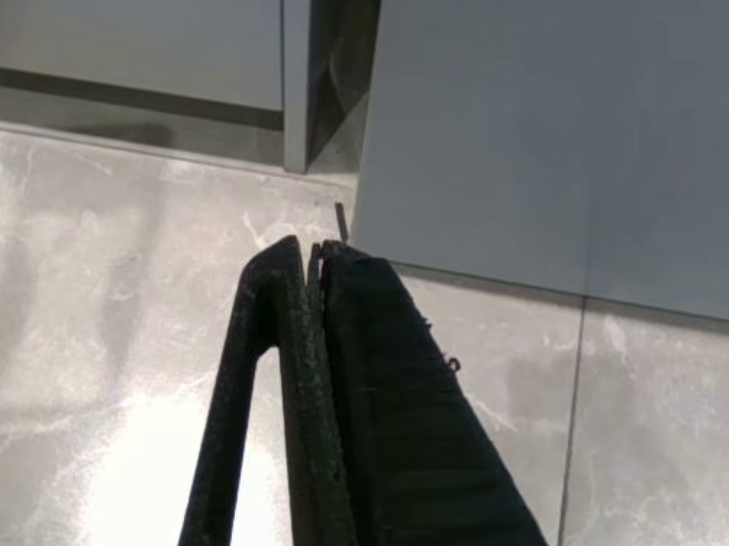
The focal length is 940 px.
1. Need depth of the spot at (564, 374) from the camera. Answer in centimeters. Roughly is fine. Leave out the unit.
79
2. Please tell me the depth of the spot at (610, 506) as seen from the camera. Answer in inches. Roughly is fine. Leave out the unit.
30
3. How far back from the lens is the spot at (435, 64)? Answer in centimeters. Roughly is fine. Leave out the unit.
54
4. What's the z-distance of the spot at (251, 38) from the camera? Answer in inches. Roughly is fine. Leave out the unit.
26
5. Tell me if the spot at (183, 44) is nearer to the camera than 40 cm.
No.
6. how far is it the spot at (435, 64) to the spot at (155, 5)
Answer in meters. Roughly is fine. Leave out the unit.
0.23
